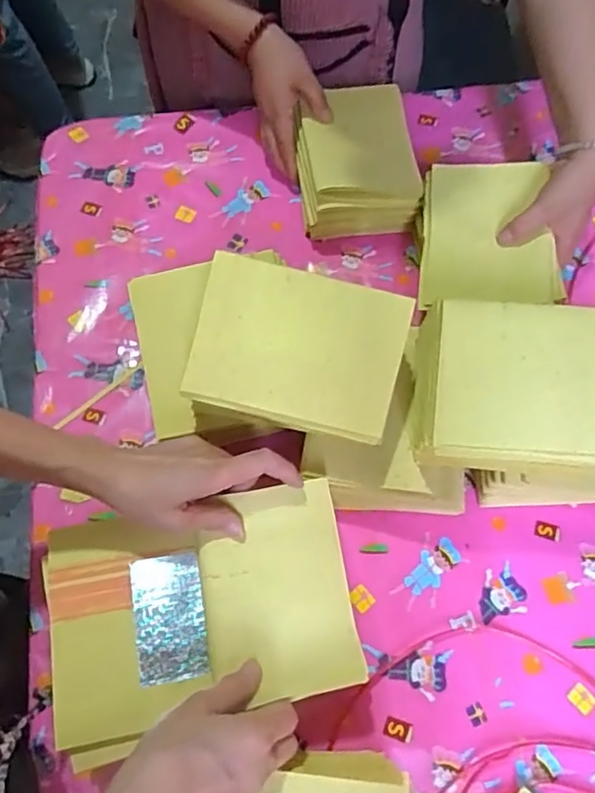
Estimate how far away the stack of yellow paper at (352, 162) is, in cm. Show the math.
Endpoints: (357, 86), (357, 236)
Actual span ≈ 16.8 cm
Span in pixels = 236 - 86 = 150 px
Focal length ≈ 600 px
Distance = focal length · actual span / span in pixels = 600 · 16.8 / 150 = 67.2 cm
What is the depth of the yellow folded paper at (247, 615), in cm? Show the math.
Endpoints: (50, 647), (348, 586)
Actual span ≈ 23.8 cm
Span in pixels = √((348 - 50)² + (647 - 586)²) = 304 px
Distance = focal length · actual span / span in pixels = 600 · 23.8 / 304 = 47.0 cm
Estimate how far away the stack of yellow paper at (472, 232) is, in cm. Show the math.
Endpoints: (491, 164), (492, 302)
Actual span ≈ 13.9 cm
Span in pixels = √((492 - 491)² + (302 - 164)²) = 138 px
Distance = focal length · actual span / span in pixels = 600 · 13.9 / 138 = 60.4 cm
